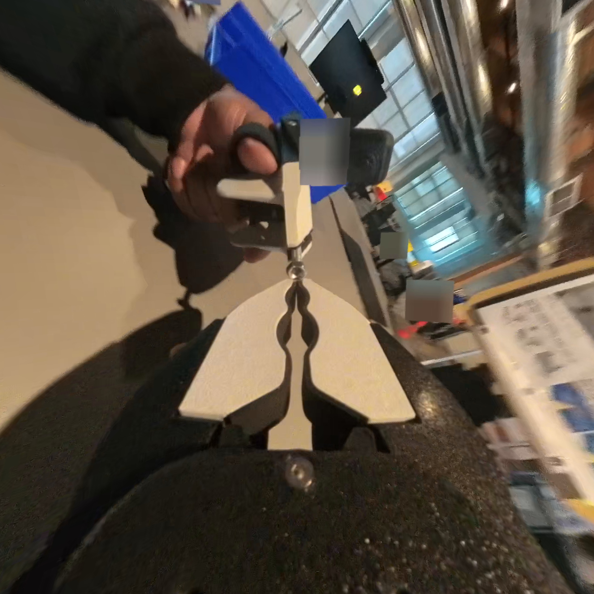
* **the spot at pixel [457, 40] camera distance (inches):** 147
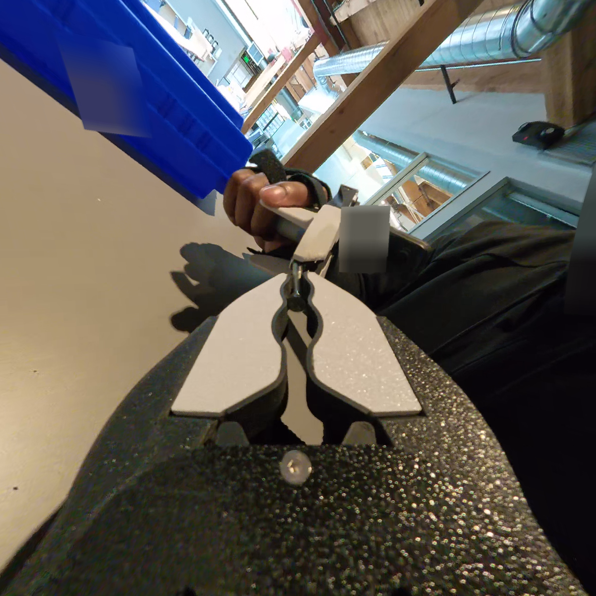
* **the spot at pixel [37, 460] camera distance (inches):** 4
